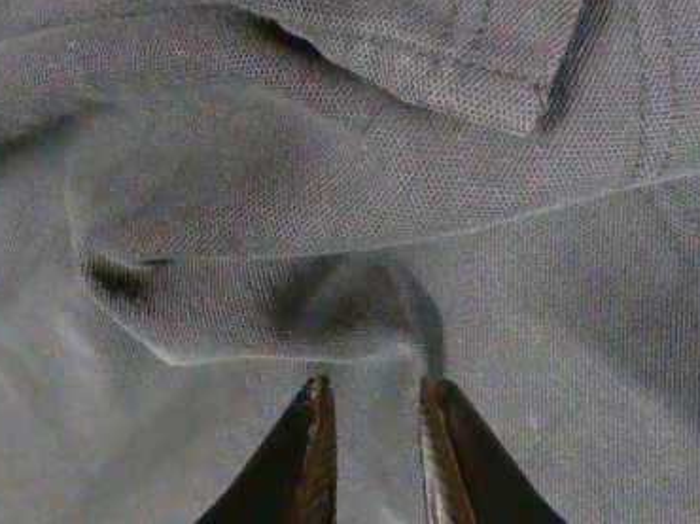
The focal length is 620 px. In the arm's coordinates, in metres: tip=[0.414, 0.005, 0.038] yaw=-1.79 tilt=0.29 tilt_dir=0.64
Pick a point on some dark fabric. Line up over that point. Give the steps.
Dark fabric: pixel (269, 114)
Spot straight below the gripper: (436, 291)
Offset right in the picture ≈ -0.034 m
Offset up in the picture ≈ 0.039 m
Picture right, in the arm's axes = (cos(yaw), sin(yaw)) = (cos(-1.79), sin(-1.79)) = (-0.217, -0.976)
Picture up, in the arm's axes = (-sin(yaw), cos(yaw)) = (0.976, -0.217)
Move = offset right × picture right + offset up × picture up = -0.034 × (-0.217, -0.976) + 0.039 × (0.976, -0.217) = (0.045, 0.025) m
Goal = tip + move = (0.414, 0.005) + (0.045, 0.025) = (0.459, 0.030) m
Distance to move = √(0.045² + 0.025²) = 0.051 m
Lined up before moving (within 0.02 m)? 0.051 ≥ 0.02, so no
